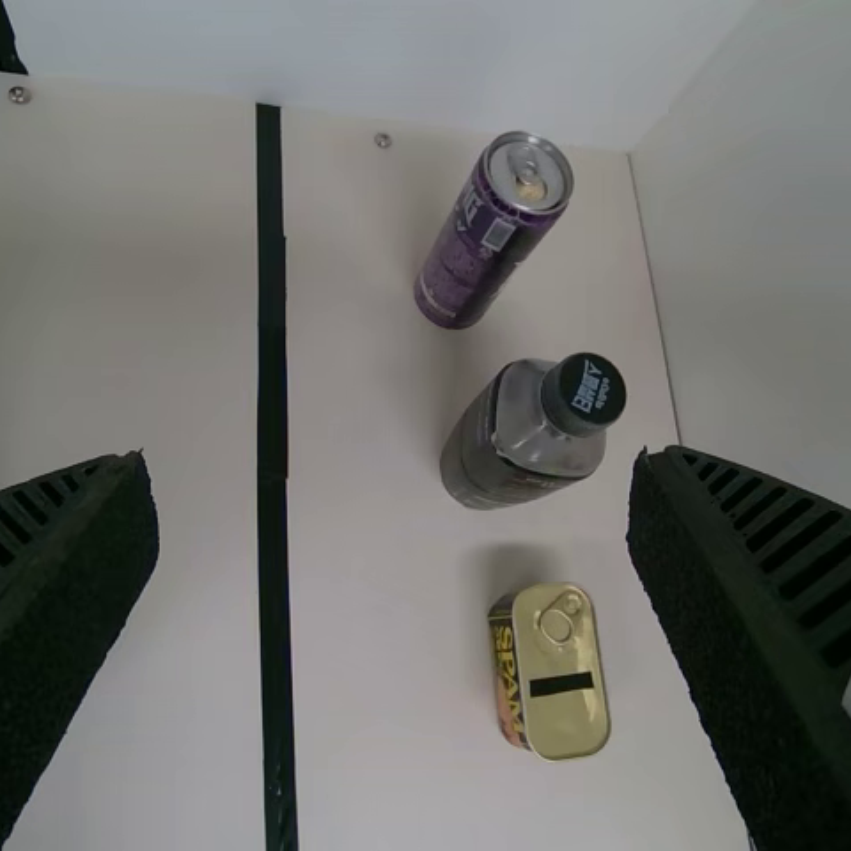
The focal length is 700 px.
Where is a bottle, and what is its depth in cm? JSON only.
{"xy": [530, 438], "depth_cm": 36.3}
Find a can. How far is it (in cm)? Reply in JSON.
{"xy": [515, 195], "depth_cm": 38.4}
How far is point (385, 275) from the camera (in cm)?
51.5
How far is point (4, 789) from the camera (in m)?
0.073
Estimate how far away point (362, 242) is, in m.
0.518
